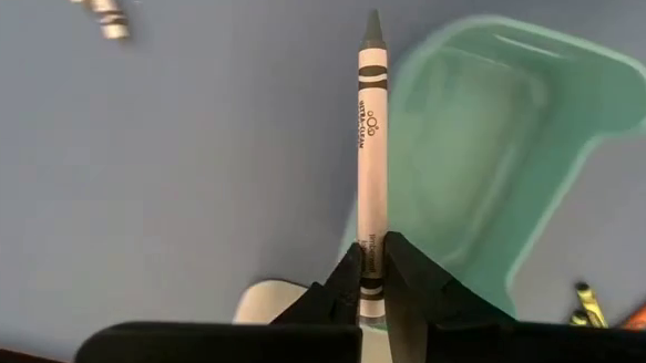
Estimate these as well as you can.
Ranking the grey crayon at (372, 166) and the teal tray at (498, 154) by depth, the farther comes out as the teal tray.
By my estimate, point (180, 91) is 20 cm from the camera.
Between the grey crayon at (372, 166) and the teal tray at (498, 154), the distance is 14 cm.
When point (40, 348) and point (44, 246) are compared by distance to the camera, the closer is point (44, 246).
